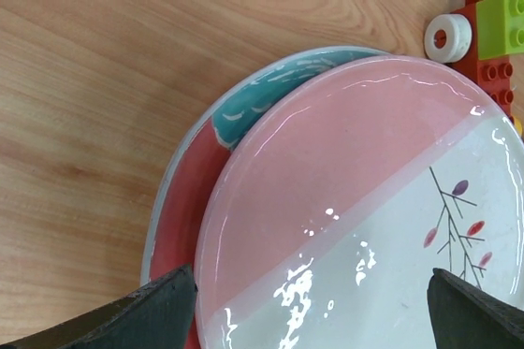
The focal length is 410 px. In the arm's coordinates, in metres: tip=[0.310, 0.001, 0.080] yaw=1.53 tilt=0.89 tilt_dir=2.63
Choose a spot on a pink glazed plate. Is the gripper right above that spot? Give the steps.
Pink glazed plate: pixel (375, 189)
Going straight down, the gripper lands at: (270, 257)
Error right in the image ≈ 0.055 m
Error up in the image ≈ 0.030 m
Image right, in the arm's axes = (cos(yaw), sin(yaw)) = (cos(1.53), sin(1.53)) = (0.041, 0.999)
Image up, in the arm's axes = (-sin(yaw), cos(yaw)) = (-0.999, 0.041)
Move = error right * image right + error up * image up = 0.055 * (0.041, 0.999) + 0.030 * (-0.999, 0.041) = (-0.028, 0.056) m
Target = tip + move = (0.310, 0.001) + (-0.028, 0.056) = (0.282, 0.057) m
Length of the move = sqrt((-0.028)^2 + 0.056^2) = 0.063 m
Lined up (within 0.02 m)? 0.063 >= 0.02, so no
